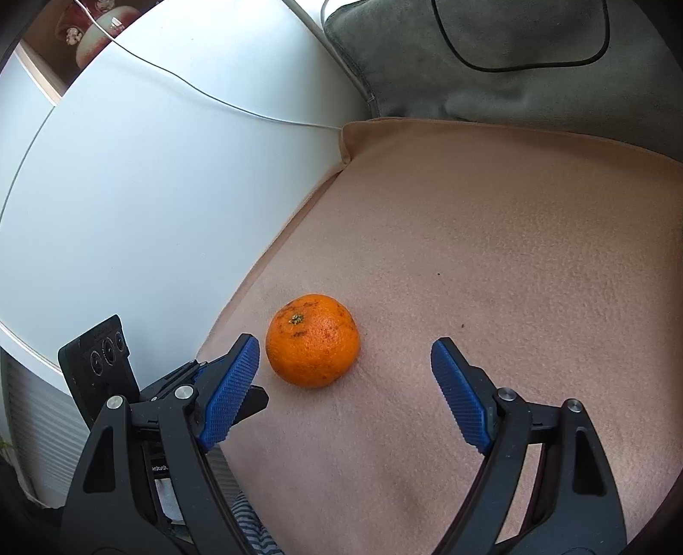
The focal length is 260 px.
<question>Compare the depth of pixel <272, 332> and pixel <329, 145>. Which is farther? Use a full sentence.</question>
<answer>Between pixel <272, 332> and pixel <329, 145>, the one lying at greater depth is pixel <329, 145>.</answer>
<question>From where the camera is, is pixel <505, 406> the more distant one compared to pixel <251, 282>?</question>
<answer>no</answer>
<question>What's the depth to pixel <533, 421>? Use a full sentence.</question>
<answer>The depth of pixel <533, 421> is 5.8 cm.</answer>
<question>Work out whether pixel <462, 219> or pixel <286, 233> is the more distant one. Use a full sentence.</question>
<answer>Looking at pixel <462, 219> and pixel <286, 233>, the one further back is pixel <286, 233>.</answer>
<question>Distance from pixel <272, 332> to pixel <251, 282>? Use a full sentence.</question>
<answer>The estimated distance from pixel <272, 332> to pixel <251, 282> is 17.1 cm.</answer>
